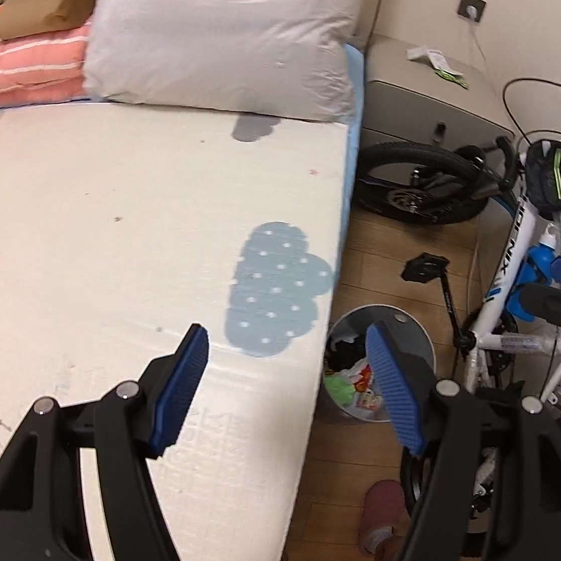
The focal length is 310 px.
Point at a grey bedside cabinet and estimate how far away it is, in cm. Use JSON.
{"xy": [431, 92], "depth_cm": 64.0}
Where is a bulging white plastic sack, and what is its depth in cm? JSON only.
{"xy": [225, 21], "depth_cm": 34.5}
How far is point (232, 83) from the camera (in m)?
0.418
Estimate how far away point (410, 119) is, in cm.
69.5
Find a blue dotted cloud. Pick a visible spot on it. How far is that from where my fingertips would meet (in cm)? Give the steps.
Where the fingertips would meet: pixel (286, 331), depth ~ 13.1 cm
Blue dotted cloud: pixel (278, 287), depth ~ 33.0 cm
Forward = object depth - fingertip depth = 33.0 - 13.1 = 19.9 cm
Right of the fingertips ~ -0.9 cm
Down from the fingertips ~ 0.5 cm
Straight-line distance = sqrt(forward**2 + right**2 + down**2) = sqrt(19.9**2 + (-0.9)**2 + 0.5**2) = 19.9 cm
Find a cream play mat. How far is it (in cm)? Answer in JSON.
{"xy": [110, 237], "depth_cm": 34.8}
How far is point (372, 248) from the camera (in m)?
0.951
